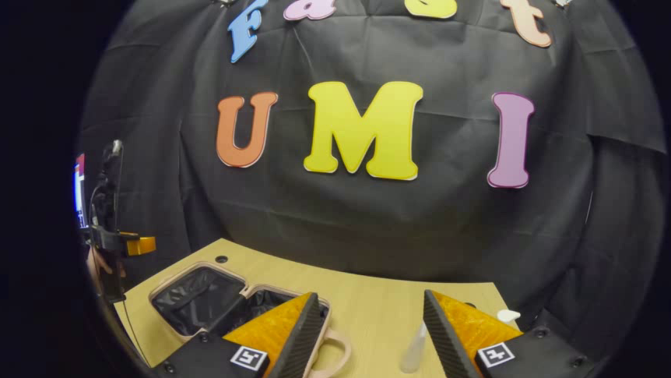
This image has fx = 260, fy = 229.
Camera distance of point (230, 33)? (in centimeters) A rough figure will do. Write numbers in words.
Answer: Ninety-two centimetres
How much distance separates the camera from point (382, 3)? (in centimeters) A rough figure will do. Write numbers in words.
Answer: Sixty-three centimetres
Estimate the distance that separates point (230, 33) and point (446, 79). (in centimeters) A rough figure will do. Write numbers in words.
Answer: One hundred eight centimetres
Checking: how far is point (225, 284) from my camera right now? (in centimeters) A rough figure will do. Write numbers in words.
Answer: Sixty-six centimetres
So how far away from us is point (446, 79) in this picture? (in centimeters) A rough figure will do. Write numbers in words.
Answer: Sixty-one centimetres
